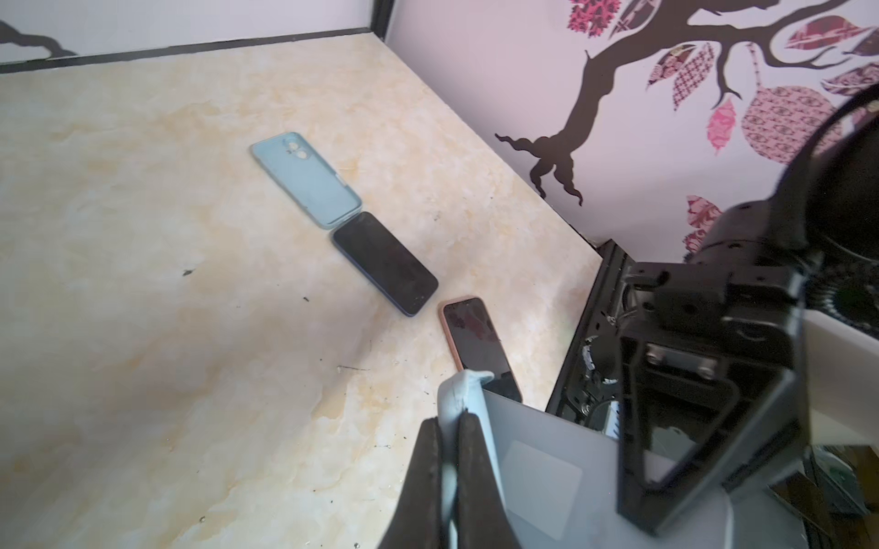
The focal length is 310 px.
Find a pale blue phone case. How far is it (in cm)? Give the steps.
Location: (291, 161)
Edges: (269, 138), (346, 218)
Apparent span = sqrt((346 - 269)^2 + (218 - 138)^2) = 111 px
Actual span ≈ 15.6 cm
Distance = focal length * actual span / apparent span = 310 * 15.6 / 111 = 43.6 cm
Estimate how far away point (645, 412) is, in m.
0.150
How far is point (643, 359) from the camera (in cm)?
15.5
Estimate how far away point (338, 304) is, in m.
0.367
